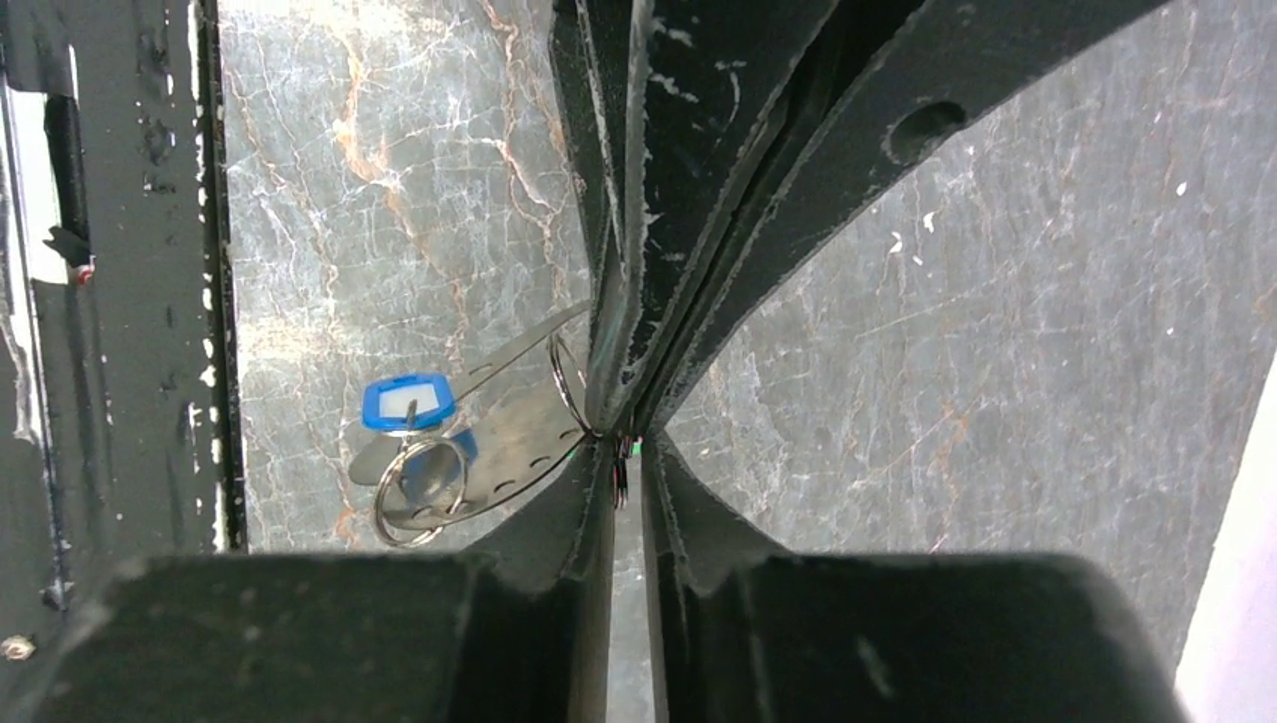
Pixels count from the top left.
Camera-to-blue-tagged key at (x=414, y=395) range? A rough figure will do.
about 0.30 m
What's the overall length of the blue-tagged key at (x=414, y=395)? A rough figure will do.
about 0.04 m
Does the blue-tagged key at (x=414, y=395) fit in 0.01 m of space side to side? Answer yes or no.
no
